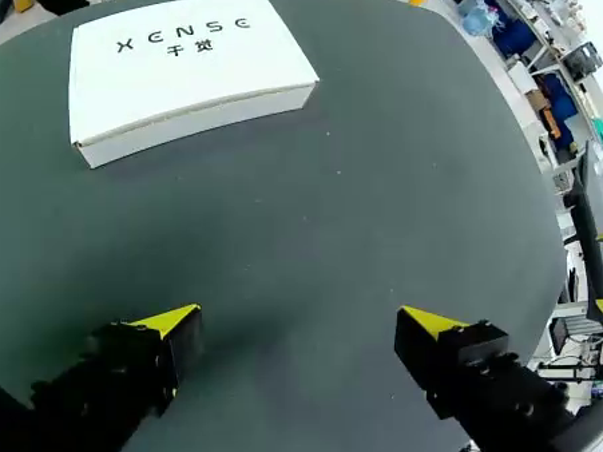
Input: Could you estimate how far the spot at <429, 106> is from the camera?
A) 61.1 cm
B) 32.4 cm
Output: B)
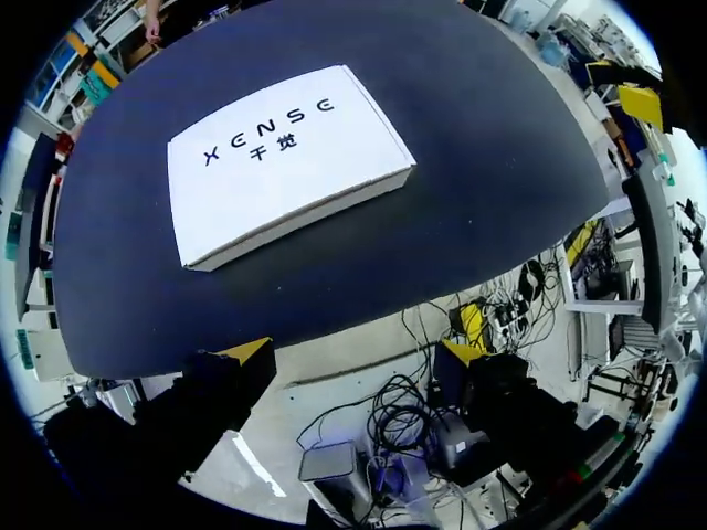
Input: Could you estimate how far the spot at <394, 213> is from the camera?
A) 19.8 cm
B) 12.1 cm
Output: A)
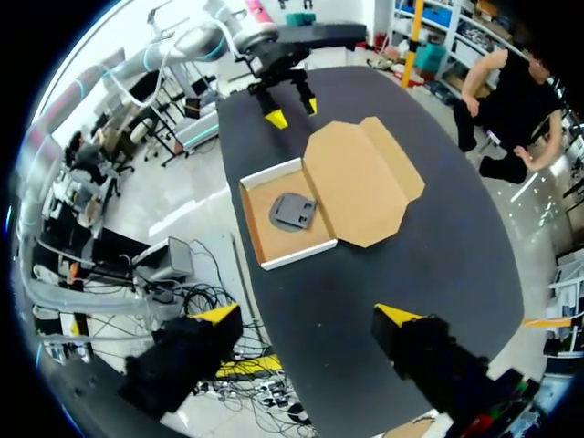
Input: Could you estimate how far the spot at <419, 252> is from the camera?
A) 122.8 cm
B) 34.8 cm
C) 65.4 cm
D) 230.7 cm
Output: B)
